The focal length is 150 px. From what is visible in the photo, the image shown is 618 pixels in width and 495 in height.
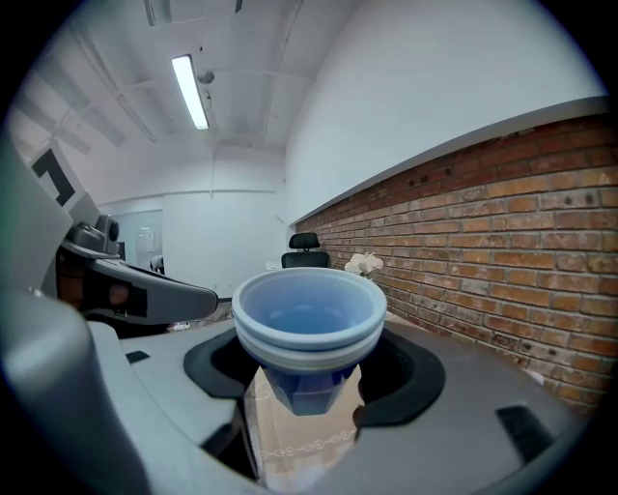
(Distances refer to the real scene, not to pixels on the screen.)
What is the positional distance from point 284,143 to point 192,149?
75.90 inches

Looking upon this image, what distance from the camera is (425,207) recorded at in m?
0.57

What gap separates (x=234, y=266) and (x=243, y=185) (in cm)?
156.7

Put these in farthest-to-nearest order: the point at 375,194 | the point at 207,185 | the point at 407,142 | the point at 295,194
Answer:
the point at 207,185 → the point at 295,194 → the point at 375,194 → the point at 407,142

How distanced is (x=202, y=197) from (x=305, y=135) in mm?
2155

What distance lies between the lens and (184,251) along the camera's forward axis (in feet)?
7.27

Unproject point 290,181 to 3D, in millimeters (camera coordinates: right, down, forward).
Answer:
(-367, -1144, 2427)

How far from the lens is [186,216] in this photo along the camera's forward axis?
7.260 feet

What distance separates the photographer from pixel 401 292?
2.331ft

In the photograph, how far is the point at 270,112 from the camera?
1.78m

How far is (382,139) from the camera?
0.59 metres

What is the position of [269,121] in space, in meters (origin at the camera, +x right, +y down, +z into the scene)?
(-0.697, -2.117, 1.976)

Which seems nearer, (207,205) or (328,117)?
(328,117)

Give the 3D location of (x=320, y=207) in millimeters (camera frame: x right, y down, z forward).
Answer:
(88, -376, 1380)

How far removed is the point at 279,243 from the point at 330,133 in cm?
212.5

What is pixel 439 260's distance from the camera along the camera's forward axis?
0.51m

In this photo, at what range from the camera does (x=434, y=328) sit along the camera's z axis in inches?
20.04

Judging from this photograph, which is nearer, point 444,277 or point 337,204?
point 444,277

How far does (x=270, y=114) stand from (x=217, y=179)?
5.000 feet

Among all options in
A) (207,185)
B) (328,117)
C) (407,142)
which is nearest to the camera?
(407,142)

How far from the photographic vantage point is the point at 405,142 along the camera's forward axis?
1.579 ft

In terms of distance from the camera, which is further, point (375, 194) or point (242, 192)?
point (242, 192)

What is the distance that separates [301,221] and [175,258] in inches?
98.18
